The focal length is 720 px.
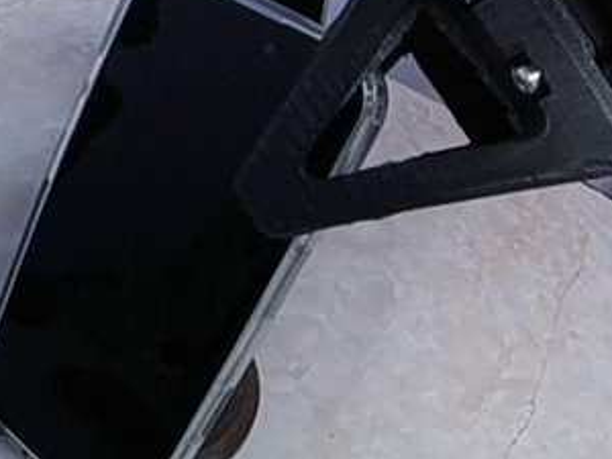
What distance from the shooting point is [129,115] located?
0.610 feet

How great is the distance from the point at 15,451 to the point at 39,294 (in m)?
0.057

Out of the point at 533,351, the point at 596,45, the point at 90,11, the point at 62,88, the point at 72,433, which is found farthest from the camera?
the point at 90,11

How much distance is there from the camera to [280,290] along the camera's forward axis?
17.3 centimetres

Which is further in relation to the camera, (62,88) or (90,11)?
(90,11)

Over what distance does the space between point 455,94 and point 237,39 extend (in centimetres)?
5.4

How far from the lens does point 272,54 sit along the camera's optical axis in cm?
16.7

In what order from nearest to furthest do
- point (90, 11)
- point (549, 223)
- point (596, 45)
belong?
1. point (596, 45)
2. point (549, 223)
3. point (90, 11)

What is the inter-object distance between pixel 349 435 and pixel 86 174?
141 millimetres

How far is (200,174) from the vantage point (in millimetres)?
177

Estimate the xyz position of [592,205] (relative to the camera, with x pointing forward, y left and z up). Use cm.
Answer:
(48.0, -20.1, 2.1)

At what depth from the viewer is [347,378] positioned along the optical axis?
0.286 meters

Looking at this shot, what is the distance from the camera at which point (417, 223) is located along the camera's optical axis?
38.6 centimetres

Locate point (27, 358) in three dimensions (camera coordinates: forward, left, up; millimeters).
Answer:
(203, 83, -38)

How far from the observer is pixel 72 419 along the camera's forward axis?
197 millimetres

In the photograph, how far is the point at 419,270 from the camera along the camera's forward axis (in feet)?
1.165

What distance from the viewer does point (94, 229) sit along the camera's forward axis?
0.629 feet

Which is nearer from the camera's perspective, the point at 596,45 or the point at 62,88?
the point at 596,45

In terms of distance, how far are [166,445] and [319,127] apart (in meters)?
0.098

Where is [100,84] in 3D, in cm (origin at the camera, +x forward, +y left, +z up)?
(19.0, 5.5, 4.1)

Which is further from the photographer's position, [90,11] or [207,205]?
[90,11]

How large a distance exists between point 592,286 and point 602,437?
11.5cm

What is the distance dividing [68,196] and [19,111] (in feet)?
0.622
